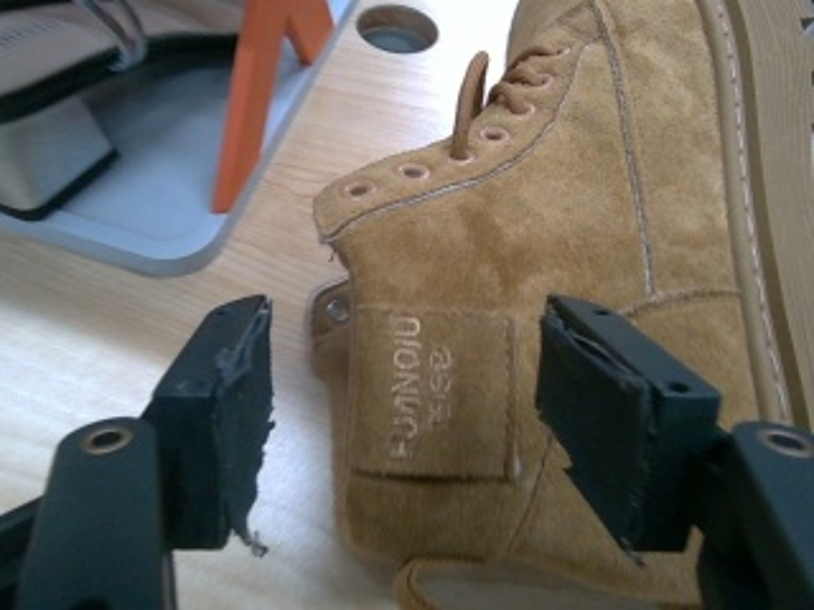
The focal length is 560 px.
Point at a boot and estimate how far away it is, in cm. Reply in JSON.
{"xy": [593, 196], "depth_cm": 15.0}
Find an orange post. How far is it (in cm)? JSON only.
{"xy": [263, 31], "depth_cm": 20.7}
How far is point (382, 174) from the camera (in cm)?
15.3
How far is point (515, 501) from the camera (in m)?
0.124
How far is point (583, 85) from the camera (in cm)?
16.9
